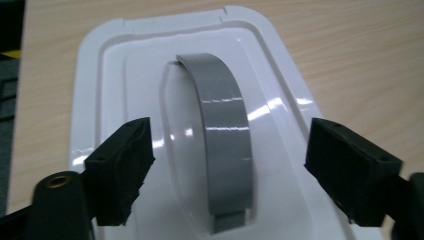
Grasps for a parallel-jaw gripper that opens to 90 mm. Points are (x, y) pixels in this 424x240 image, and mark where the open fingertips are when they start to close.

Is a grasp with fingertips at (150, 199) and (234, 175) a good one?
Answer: No

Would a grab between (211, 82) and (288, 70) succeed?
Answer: No

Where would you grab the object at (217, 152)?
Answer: [[180, 134], [252, 119]]

